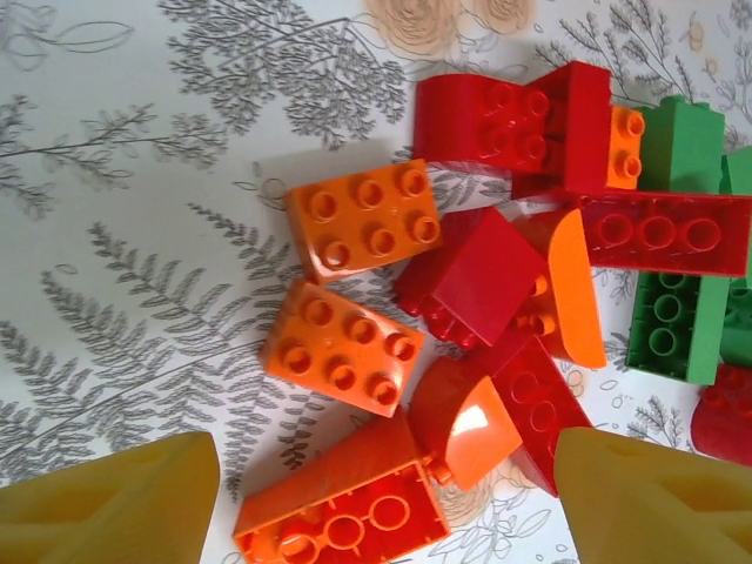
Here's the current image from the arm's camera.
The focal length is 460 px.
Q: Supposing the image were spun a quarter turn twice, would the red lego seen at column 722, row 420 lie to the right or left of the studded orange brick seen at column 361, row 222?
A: left
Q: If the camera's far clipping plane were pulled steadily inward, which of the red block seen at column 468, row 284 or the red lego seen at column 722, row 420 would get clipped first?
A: the red lego
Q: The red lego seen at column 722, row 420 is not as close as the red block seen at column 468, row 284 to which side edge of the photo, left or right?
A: left
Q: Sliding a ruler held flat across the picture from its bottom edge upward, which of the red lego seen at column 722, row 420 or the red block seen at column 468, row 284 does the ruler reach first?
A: the red lego
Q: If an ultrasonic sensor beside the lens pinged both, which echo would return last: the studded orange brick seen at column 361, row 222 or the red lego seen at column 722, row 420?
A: the red lego
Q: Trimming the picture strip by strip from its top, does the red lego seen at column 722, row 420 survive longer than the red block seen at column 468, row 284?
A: yes
